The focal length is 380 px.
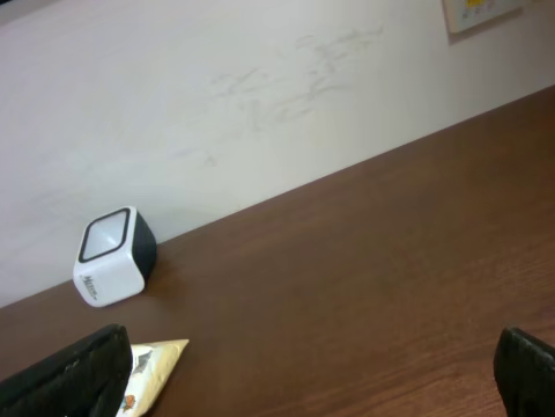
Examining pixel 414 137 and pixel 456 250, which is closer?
pixel 456 250

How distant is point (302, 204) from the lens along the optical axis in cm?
58.1

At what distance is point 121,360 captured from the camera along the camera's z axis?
0.095m

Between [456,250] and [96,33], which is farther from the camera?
[96,33]

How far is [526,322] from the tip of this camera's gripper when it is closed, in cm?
24.9

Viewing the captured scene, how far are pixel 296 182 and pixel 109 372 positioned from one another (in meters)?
0.564

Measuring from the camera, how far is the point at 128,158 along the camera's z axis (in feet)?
1.989

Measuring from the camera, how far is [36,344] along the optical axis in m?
0.531

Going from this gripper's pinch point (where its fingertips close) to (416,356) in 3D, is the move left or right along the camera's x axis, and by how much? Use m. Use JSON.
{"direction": "right", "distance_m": 0.098}

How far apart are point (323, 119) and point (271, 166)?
0.114m

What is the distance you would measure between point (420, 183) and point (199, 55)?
0.363m

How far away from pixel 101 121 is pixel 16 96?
112 millimetres

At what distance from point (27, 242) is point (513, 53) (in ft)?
2.820

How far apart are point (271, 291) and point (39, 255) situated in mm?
460

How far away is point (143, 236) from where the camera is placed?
58.7cm

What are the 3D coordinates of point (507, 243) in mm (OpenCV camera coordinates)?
(218, 34, 337)

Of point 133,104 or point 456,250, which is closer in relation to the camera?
point 456,250

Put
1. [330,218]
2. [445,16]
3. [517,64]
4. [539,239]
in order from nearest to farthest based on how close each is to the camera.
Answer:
[539,239] < [330,218] < [445,16] < [517,64]

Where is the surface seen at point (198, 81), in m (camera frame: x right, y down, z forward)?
(-0.115, -0.187, 0.565)

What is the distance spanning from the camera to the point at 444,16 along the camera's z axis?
1.796ft

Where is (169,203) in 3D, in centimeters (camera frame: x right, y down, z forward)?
(-17.8, -0.9, 64.3)

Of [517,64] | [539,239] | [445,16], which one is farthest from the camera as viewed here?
[517,64]

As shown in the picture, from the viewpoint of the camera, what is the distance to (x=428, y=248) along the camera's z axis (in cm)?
37.8

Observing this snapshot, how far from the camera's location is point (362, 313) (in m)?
0.338

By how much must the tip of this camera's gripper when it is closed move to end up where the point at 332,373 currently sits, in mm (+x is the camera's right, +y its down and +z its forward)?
(36, 97, 202)

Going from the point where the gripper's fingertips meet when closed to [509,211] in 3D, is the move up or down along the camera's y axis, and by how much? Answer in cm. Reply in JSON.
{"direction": "up", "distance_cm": 3.1}

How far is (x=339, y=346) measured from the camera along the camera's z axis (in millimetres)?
316
